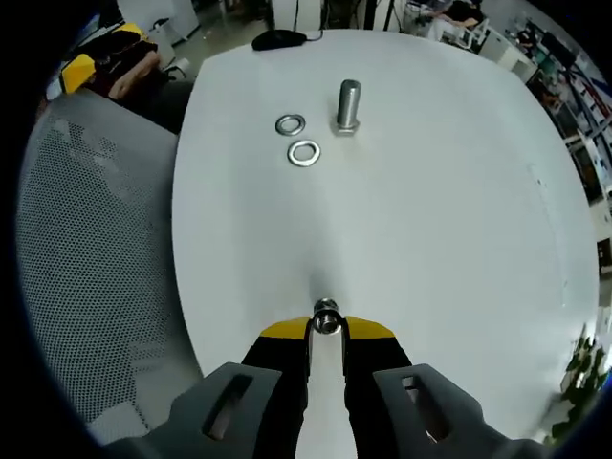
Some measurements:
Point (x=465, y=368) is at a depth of 14.4cm.
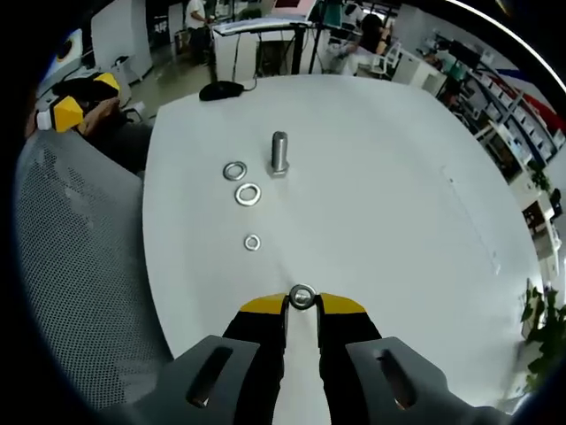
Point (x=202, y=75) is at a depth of 212.9cm.
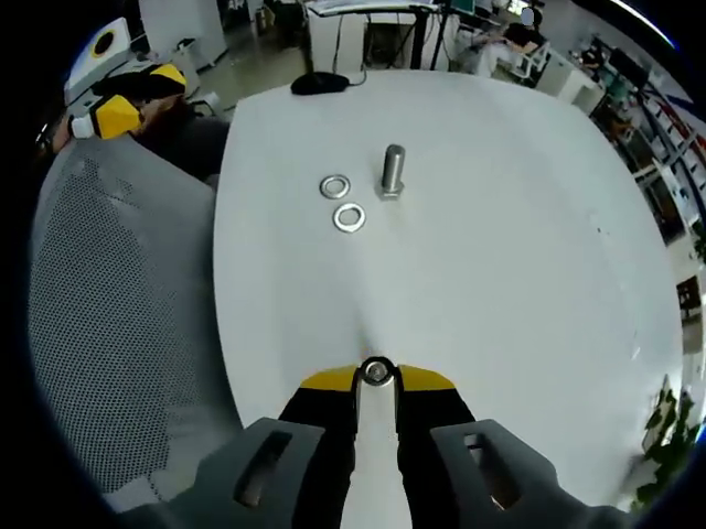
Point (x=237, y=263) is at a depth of 23.1cm.
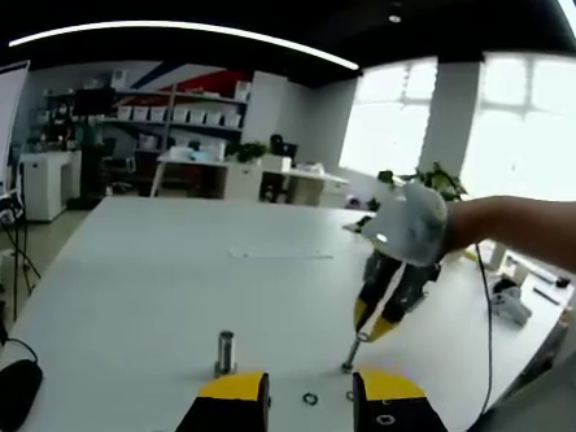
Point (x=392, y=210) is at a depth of 24.4cm.
